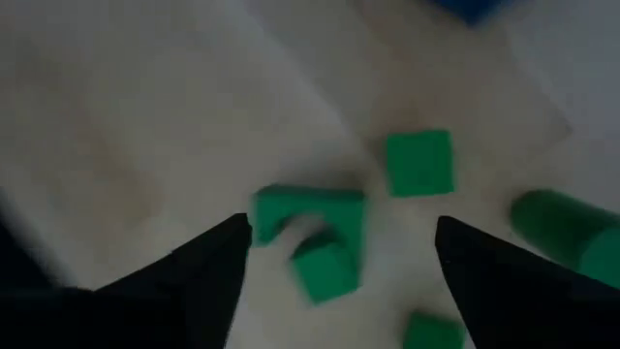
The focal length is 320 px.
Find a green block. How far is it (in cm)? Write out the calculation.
Position in the image: (418, 151)
Edge pixels: (387, 167), (452, 160)
Apparent span = √((452 − 387)² + (167 − 160)²) = 65 px
Real span ≈ 2.9 cm
Distance = focal length × real span / apparent span = 320 × 2.9 / 65 = 14.3 cm
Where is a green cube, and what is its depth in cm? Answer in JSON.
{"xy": [324, 266], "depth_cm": 16.5}
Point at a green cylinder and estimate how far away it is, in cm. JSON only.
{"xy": [558, 222], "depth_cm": 13.5}
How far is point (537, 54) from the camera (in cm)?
15.3
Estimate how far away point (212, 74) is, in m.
0.193
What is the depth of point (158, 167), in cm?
21.2
